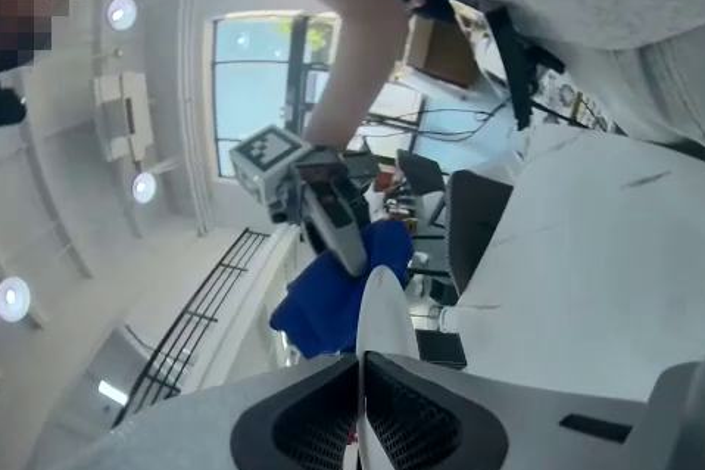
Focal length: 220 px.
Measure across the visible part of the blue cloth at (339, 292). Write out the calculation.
Physical size ≈ 14.8 cm
Edge pixels: (297, 347), (395, 222)
Size in pixels = √((395 - 297)² + (347 - 222)²) = 159 px
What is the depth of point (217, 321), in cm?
329.7
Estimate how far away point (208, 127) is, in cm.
401.9
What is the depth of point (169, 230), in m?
4.75
